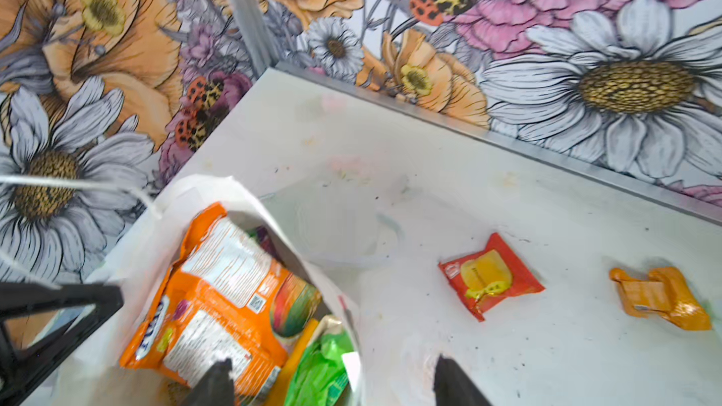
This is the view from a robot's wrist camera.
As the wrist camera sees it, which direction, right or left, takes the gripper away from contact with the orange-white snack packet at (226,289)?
right

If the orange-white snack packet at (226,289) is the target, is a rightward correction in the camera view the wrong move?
yes

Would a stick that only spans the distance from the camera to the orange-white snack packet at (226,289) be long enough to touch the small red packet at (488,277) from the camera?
no

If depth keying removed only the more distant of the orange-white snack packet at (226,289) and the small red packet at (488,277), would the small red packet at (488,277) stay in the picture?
no

